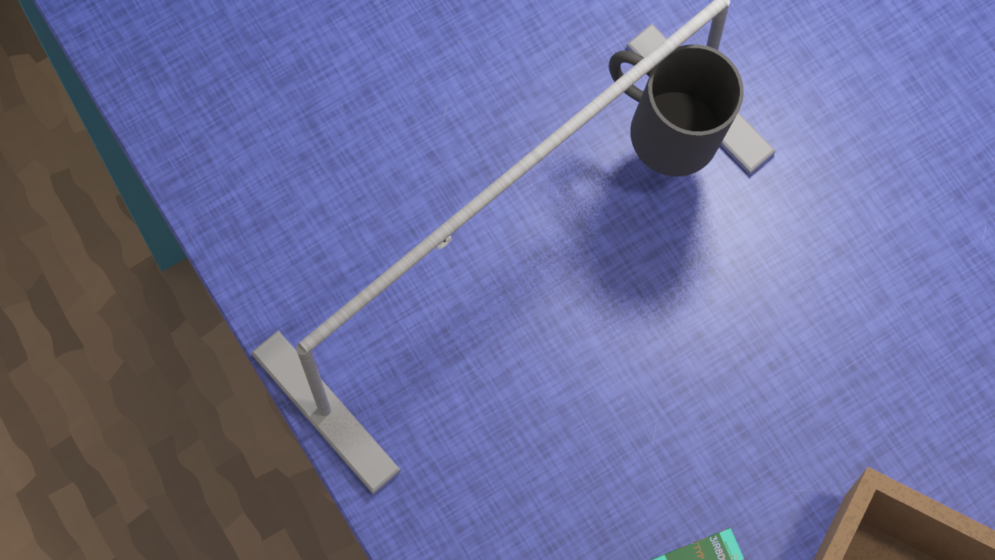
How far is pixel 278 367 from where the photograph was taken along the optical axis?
1.78 metres

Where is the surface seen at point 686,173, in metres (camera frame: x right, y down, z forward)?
(0.157, -0.089, 1.750)

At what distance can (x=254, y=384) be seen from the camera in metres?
2.69

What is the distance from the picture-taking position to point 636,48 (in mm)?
1866

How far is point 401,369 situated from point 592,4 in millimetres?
376

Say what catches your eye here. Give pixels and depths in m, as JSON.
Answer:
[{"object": "mug", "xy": [687, 102], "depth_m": 1.769}]

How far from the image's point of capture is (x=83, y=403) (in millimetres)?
2679

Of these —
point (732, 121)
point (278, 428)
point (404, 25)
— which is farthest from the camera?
point (278, 428)

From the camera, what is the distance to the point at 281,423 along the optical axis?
267.1 centimetres

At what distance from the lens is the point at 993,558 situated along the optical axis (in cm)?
165.2

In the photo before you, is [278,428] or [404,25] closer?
[404,25]

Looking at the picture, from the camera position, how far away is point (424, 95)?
186.6 centimetres

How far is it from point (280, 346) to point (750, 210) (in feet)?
1.39

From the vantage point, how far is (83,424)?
2.67m

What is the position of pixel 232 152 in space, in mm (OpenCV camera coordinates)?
(-233, -112, 1851)

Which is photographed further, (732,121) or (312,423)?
(312,423)

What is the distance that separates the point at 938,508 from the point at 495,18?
592 mm

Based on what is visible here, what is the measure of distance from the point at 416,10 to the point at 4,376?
3.410 ft
